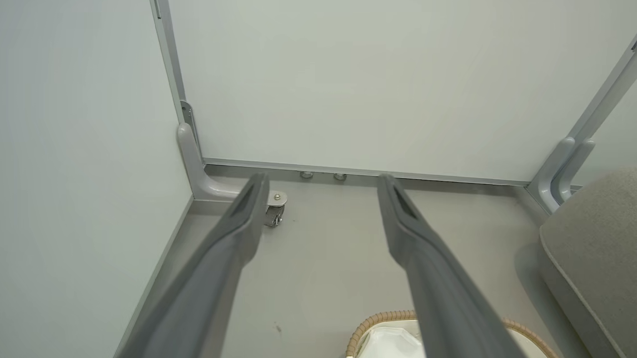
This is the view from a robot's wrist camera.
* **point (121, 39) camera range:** 0.312 m
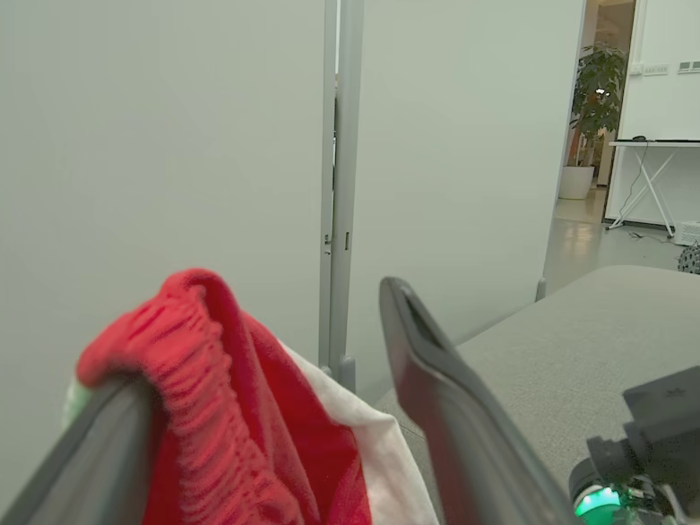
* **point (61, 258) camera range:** 0.462 m
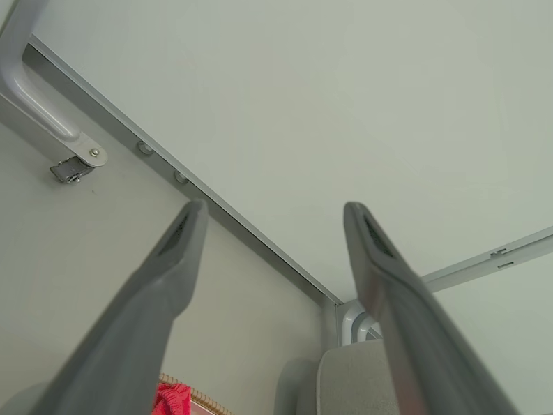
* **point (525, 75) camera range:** 0.513 m
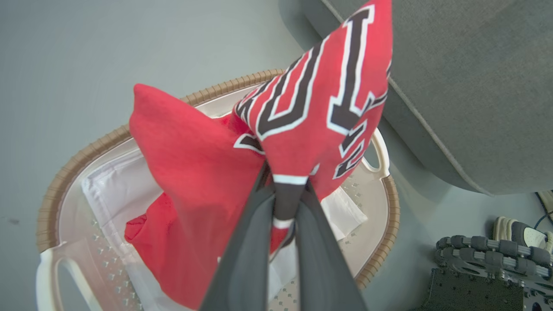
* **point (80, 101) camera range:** 0.296 m
